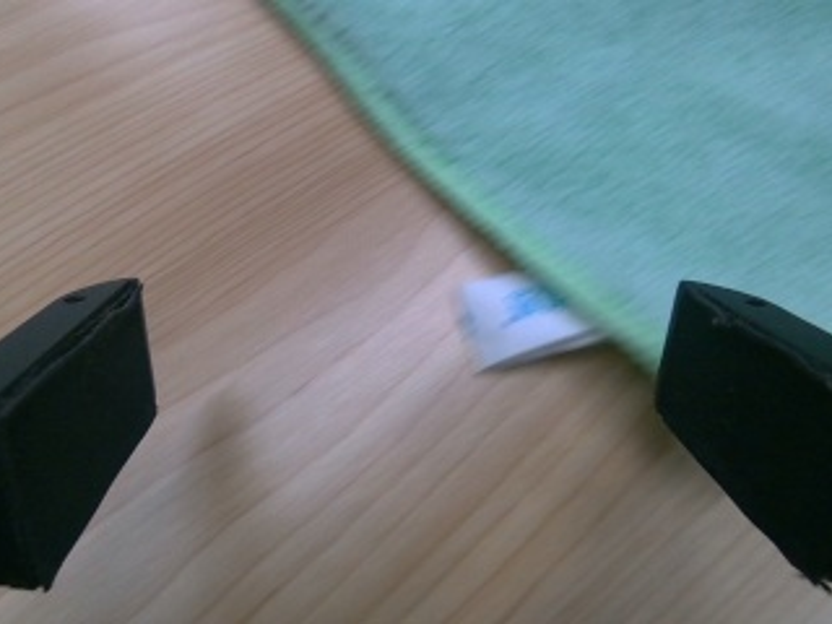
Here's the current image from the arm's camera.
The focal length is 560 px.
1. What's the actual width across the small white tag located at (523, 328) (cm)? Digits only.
2.3
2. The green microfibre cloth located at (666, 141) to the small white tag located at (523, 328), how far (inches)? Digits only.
2.6
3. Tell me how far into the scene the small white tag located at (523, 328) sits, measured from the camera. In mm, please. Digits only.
123
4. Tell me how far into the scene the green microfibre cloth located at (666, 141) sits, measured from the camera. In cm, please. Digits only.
14.3
